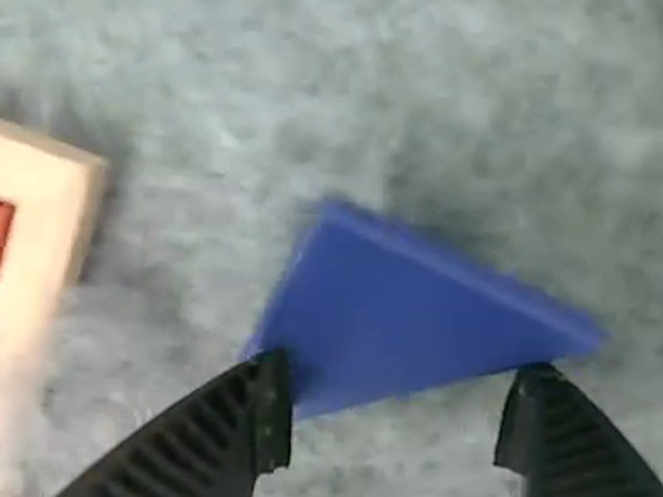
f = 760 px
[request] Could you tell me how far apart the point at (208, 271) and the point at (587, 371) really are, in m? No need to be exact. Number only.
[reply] 0.07
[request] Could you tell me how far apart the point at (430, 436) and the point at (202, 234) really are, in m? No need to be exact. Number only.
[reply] 0.05
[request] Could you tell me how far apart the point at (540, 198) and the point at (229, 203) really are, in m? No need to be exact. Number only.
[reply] 0.05
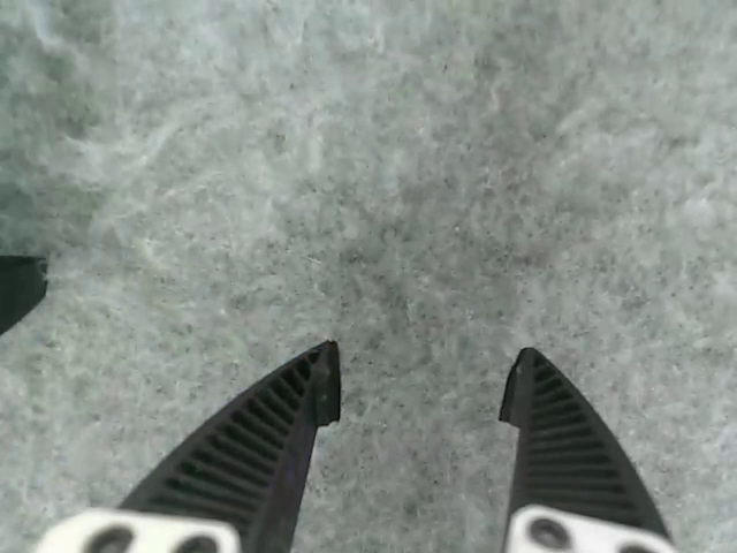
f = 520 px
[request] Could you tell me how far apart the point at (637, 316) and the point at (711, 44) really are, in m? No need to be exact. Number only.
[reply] 0.08
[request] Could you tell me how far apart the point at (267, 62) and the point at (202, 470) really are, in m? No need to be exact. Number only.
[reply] 0.10
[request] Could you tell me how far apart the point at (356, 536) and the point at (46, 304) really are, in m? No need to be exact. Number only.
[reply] 0.10
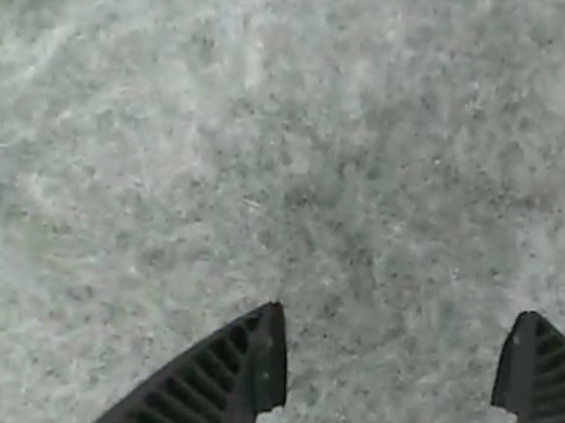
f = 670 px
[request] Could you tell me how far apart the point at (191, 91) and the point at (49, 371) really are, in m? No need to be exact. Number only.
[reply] 0.07
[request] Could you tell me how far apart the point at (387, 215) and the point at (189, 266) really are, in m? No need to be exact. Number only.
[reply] 0.04
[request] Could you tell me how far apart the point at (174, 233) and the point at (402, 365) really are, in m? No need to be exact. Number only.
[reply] 0.06
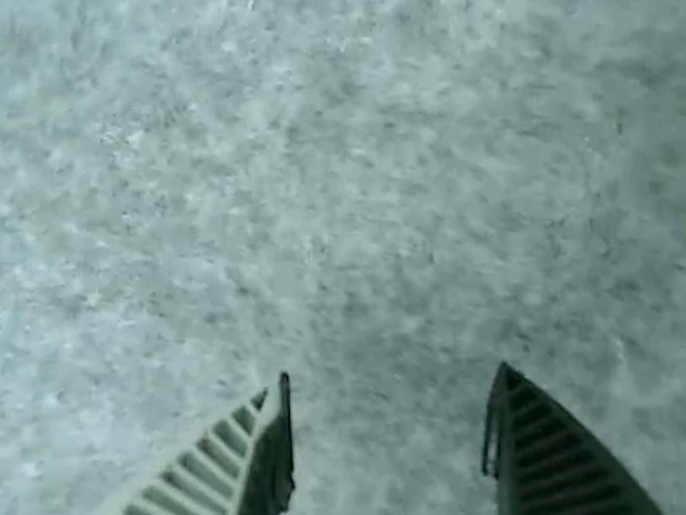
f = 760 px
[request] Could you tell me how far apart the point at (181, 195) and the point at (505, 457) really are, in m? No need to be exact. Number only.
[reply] 0.07
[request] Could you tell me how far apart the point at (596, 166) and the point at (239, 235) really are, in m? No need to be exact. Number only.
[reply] 0.07
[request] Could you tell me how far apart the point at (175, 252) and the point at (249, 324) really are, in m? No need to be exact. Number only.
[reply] 0.02
